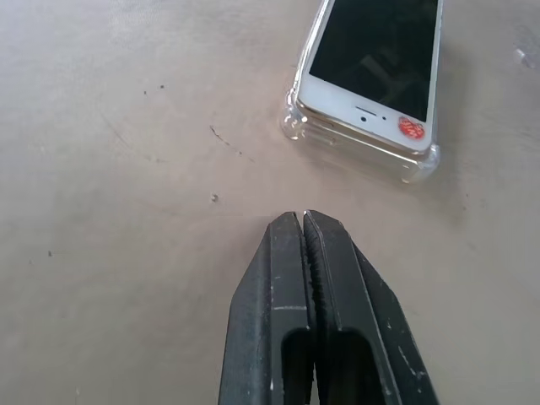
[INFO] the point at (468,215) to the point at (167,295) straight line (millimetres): 109
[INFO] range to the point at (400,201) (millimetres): 118
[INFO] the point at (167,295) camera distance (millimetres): 84
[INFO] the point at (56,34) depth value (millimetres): 117
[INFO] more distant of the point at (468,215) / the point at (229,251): point at (468,215)
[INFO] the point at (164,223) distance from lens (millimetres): 93
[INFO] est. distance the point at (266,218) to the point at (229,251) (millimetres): 16
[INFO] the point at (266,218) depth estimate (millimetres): 101
